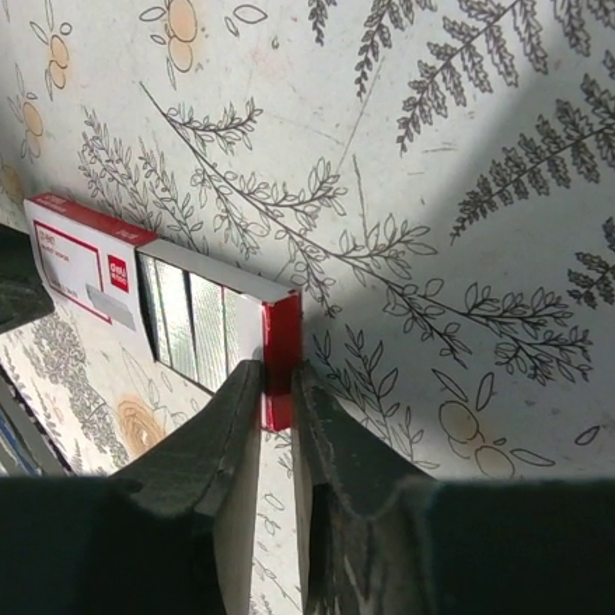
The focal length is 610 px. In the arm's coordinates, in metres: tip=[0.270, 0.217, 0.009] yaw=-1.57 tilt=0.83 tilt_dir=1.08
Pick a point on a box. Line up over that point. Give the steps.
Box: pixel (198, 315)
Where the gripper would land: (276, 372)
Gap right in the image ≈ -0.026 m
Gap up in the image ≈ 0.007 m
Image right, in the arm's axes = (cos(yaw), sin(yaw)) = (cos(-1.57), sin(-1.57)) = (0.001, -1.000)
Image up, in the arm's axes = (-sin(yaw), cos(yaw)) = (1.000, 0.001)
Move = gap right · image right + gap up · image up = -0.026 · (0.001, -1.000) + 0.007 · (1.000, 0.001) = (0.007, 0.026) m
New position = tip + move = (0.270, 0.217) + (0.007, 0.026) = (0.277, 0.243) m
Distance to move = √(0.007² + 0.026²) = 0.027 m
Lined up before the move (within 0.02 m)? 0.027 ≥ 0.02, so no
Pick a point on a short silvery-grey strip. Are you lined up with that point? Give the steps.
Short silvery-grey strip: pixel (173, 278)
Where the gripper would land: (276, 372)
Gap right in the image ≈ -0.035 m
Gap up in the image ≈ 0.015 m
Image right, in the arm's axes = (cos(yaw), sin(yaw)) = (cos(-1.57), sin(-1.57)) = (0.001, -1.000)
Image up, in the arm's axes = (-sin(yaw), cos(yaw)) = (1.000, 0.001)
Move = gap right · image right + gap up · image up = -0.035 · (0.001, -1.000) + 0.015 · (1.000, 0.001) = (0.015, 0.035) m
New position = tip + move = (0.270, 0.217) + (0.015, 0.035) = (0.285, 0.252) m
Distance to move = √(0.015² + 0.035²) = 0.038 m
Lined up (within 0.02 m)? 0.038 ≥ 0.02, so no
